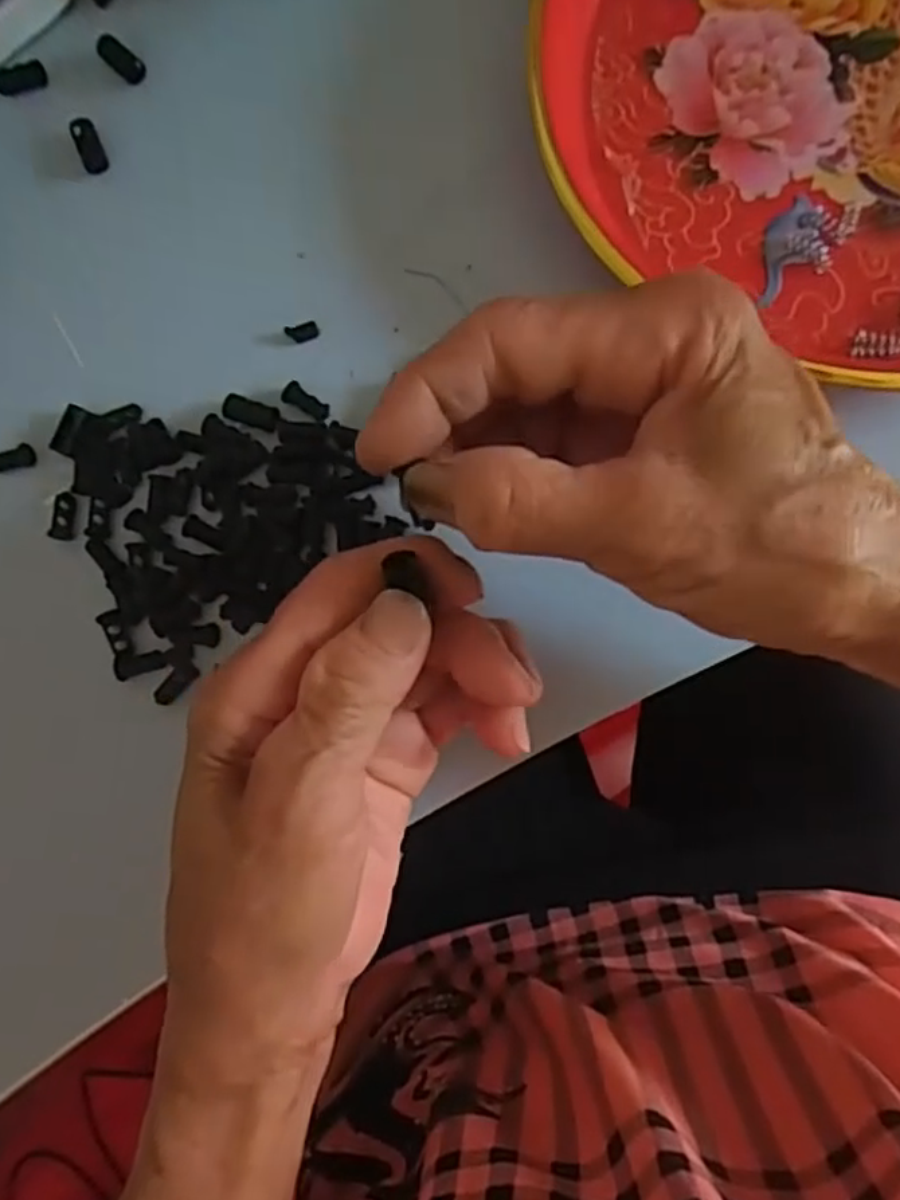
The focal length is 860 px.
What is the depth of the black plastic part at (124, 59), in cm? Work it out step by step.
Opposite edges: (98, 39), (144, 79)
Physical size ~ 2.3 cm
Apparent size = sqrt((144 - 98)**2 + (79 - 39)**2) = 61 px
Distance from the camera = focal length * physical size / apparent size = 860 * 2.3 / 61 = 32.4 cm
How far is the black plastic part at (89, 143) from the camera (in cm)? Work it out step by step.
Opposite edges: (77, 117), (100, 174)
Physical size ~ 2.3 cm
Apparent size = sqrt((100 - 77)**2 + (174 - 117)**2) = 61 px
Distance from the camera = focal length * physical size / apparent size = 860 * 2.3 / 61 = 32.4 cm
